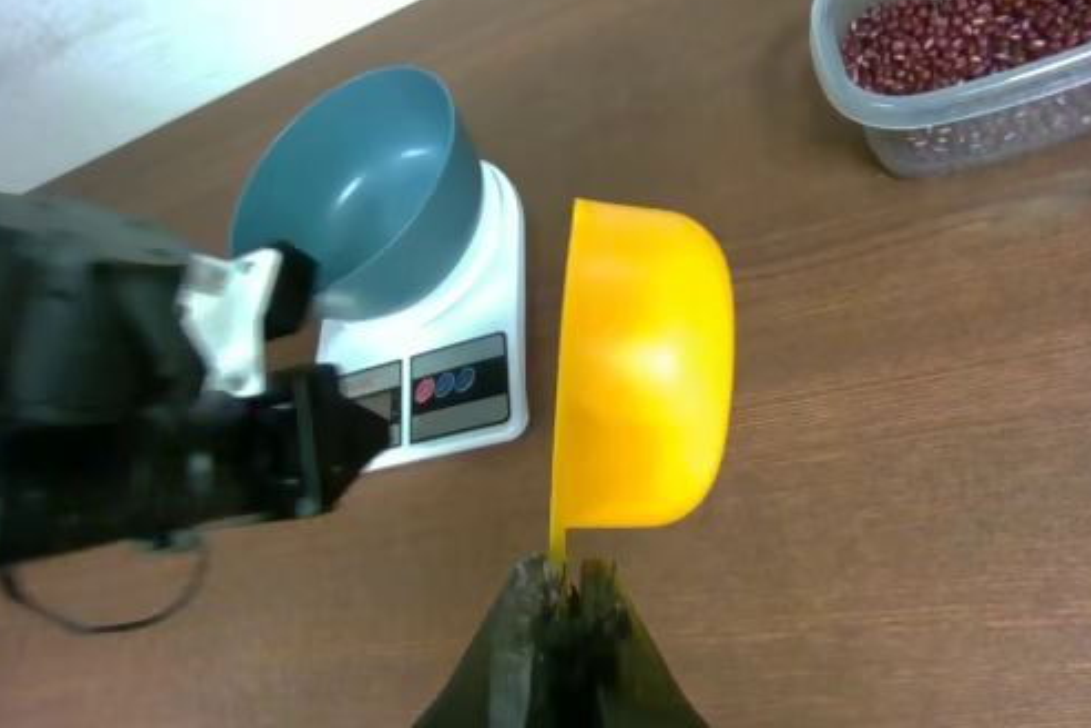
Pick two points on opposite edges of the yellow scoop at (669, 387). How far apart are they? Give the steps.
True span ≈ 2.5 cm
Endpoints: (560, 381), (730, 391)
Span in the image = √((730 − 560)² + (391 − 381)²) = 170 px
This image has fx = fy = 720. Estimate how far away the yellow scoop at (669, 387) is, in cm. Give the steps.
Distance = focal length × true span ÷ span in the image = 720 × 2.5 ÷ 170 = 10.6 cm
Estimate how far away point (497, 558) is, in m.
0.380
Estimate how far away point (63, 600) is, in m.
0.514
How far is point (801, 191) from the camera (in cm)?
40.5
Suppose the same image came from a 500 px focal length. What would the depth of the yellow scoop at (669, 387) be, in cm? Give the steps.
Distance = focal length × true span ÷ span in the image = 500 × 2.5 ÷ 170 = 7.4 cm
